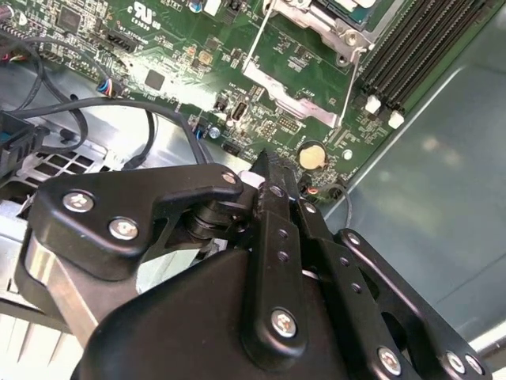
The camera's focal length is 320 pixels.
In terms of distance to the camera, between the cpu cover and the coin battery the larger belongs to the coin battery.
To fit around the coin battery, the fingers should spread 2 cm.
